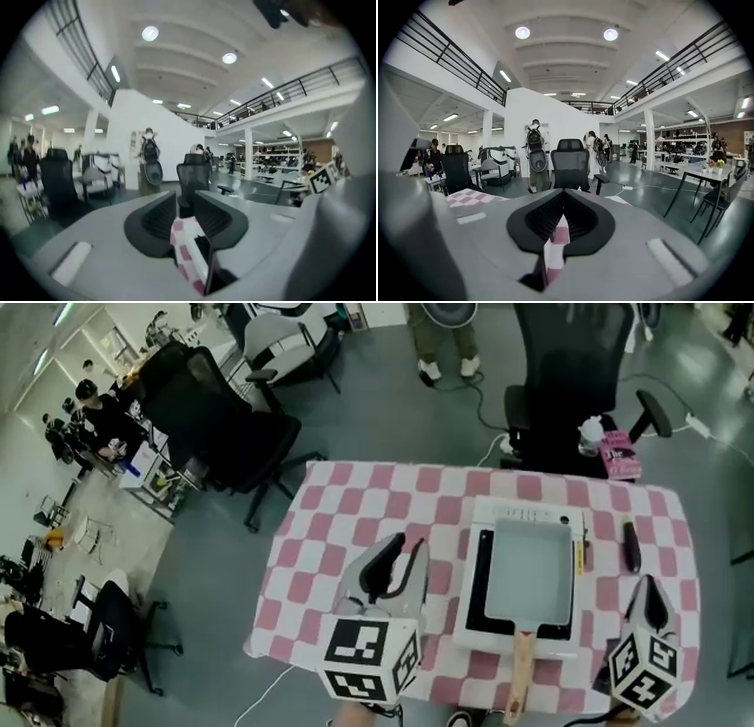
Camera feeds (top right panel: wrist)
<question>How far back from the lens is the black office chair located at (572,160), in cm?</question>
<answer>It's 117.9 cm away.</answer>
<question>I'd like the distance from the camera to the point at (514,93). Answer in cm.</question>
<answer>Roughly 343.3 cm.</answer>
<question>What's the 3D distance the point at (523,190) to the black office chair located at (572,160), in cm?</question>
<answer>Roughly 170.1 cm.</answer>
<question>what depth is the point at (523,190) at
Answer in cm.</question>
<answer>About 203.3 cm.</answer>
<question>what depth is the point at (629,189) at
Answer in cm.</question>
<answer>The camera is 176.5 cm from the point at (629,189).</answer>
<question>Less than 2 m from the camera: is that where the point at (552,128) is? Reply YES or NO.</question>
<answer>NO</answer>
